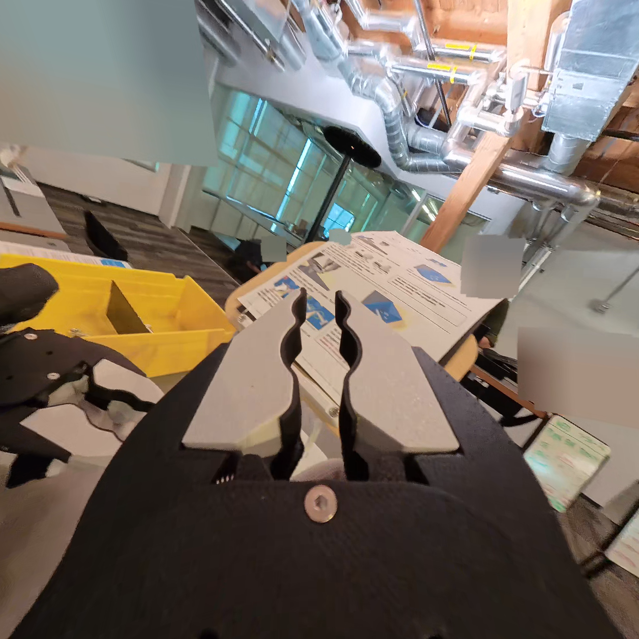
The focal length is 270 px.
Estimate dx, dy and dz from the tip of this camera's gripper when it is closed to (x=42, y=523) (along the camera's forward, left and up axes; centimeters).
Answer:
(9.7, 25.9, -20.5)

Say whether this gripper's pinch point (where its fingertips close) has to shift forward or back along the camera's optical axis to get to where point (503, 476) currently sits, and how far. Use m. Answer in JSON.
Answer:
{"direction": "back", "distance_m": 0.095}

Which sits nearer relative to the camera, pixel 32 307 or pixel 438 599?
pixel 438 599

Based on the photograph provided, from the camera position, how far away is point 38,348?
8.68 inches

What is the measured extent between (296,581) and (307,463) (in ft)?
1.48

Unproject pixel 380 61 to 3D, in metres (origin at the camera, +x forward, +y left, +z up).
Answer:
(2.379, -0.545, 2.288)

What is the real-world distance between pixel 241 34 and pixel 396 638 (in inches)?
221.95

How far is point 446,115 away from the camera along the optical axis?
2934 millimetres

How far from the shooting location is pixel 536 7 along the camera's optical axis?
141.8 cm

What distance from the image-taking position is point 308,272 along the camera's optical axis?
1.513 feet

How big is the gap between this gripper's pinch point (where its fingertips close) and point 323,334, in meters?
0.24

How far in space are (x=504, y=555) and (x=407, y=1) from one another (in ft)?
12.94

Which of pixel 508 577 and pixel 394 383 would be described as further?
pixel 394 383

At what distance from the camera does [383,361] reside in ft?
0.29

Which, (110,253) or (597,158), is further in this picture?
(597,158)

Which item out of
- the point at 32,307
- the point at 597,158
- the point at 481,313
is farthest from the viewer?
the point at 597,158

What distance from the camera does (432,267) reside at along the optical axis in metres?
0.50

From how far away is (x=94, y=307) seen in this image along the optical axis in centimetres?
50.2

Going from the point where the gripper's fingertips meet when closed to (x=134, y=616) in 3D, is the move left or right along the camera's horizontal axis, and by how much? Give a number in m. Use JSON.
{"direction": "left", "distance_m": 0.026}

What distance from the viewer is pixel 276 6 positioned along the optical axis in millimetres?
2651

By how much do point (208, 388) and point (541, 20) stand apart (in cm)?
248.5

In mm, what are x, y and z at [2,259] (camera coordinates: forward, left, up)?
(384, 454, 86)

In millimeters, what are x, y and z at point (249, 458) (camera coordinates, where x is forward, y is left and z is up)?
(60, 16, -31)

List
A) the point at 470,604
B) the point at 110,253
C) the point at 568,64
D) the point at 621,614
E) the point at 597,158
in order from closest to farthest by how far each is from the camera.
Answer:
1. the point at 470,604
2. the point at 110,253
3. the point at 568,64
4. the point at 621,614
5. the point at 597,158

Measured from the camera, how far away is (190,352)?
47.1 cm

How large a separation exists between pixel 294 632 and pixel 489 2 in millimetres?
3562
